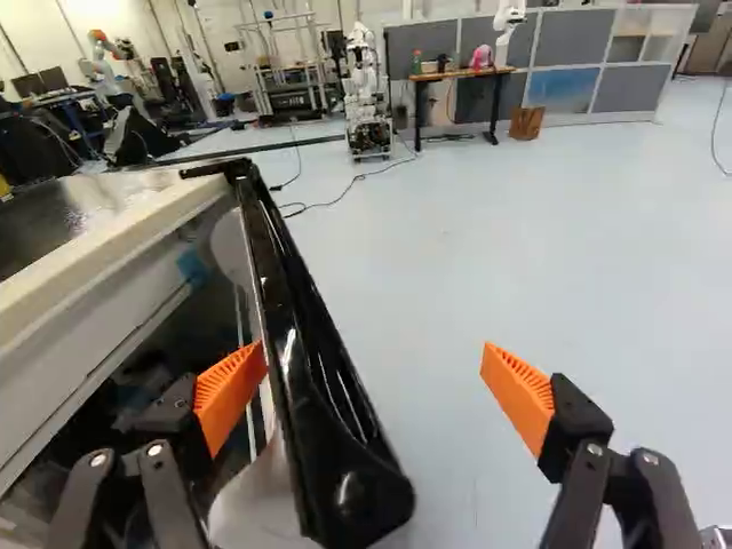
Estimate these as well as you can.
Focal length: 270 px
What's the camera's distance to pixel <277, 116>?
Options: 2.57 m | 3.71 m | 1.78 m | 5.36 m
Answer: 5.36 m
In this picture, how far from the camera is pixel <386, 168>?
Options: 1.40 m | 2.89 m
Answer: 2.89 m
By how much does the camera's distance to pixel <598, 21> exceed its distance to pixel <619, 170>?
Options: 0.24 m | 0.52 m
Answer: 0.52 m
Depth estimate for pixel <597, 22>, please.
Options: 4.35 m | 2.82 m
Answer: 2.82 m
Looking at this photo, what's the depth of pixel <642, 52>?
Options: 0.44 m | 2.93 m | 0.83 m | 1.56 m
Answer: 2.93 m
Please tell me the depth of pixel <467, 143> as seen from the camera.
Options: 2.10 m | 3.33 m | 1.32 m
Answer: 3.33 m
